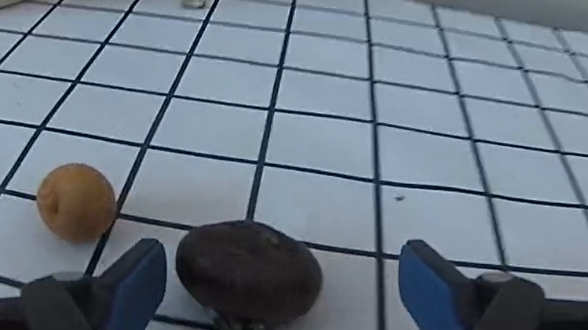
1. Would you mind estimating how wide the dark brown fruit at <250, 281> is? Roughly is fine. Don't use digits.
four centimetres
2. Estimate how far the dark brown fruit at <250, 281> lies from the small tan round fruit at <76, 201> in the physical scene. Roughly is fine. Don't use digits.
six centimetres
